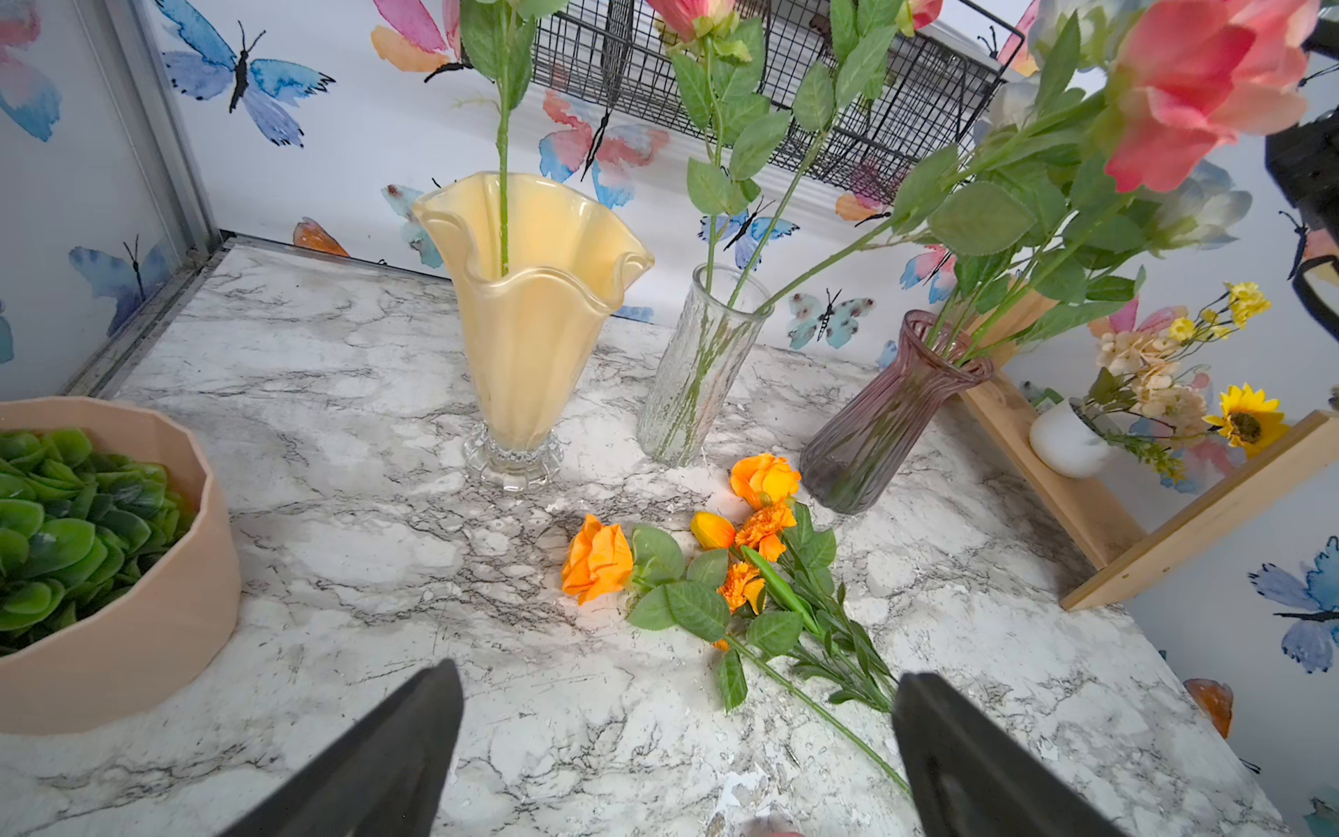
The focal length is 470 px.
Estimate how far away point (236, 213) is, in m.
0.526
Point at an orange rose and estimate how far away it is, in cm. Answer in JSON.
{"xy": [597, 570], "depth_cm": 36.6}
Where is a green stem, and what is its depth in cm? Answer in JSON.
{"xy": [736, 643], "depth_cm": 38.8}
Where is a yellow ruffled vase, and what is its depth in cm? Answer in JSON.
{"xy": [537, 312], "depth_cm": 28.8}
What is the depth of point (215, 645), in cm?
27.8
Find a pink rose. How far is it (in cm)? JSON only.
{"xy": [1211, 59], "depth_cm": 17.7}
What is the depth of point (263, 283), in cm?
48.9
